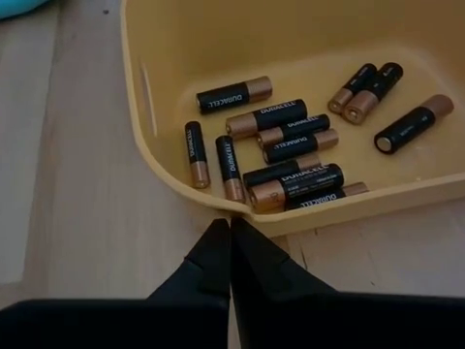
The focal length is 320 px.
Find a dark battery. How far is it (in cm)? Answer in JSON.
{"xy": [316, 124], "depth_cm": 18.6}
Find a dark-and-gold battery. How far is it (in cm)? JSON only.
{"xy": [406, 129], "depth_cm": 17.6}
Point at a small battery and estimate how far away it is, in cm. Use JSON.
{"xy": [251, 91], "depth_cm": 20.2}
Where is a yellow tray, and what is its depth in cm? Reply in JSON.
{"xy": [203, 44], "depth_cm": 19.9}
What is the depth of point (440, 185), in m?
0.13
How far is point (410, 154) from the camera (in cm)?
18.5
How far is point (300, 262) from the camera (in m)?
0.16
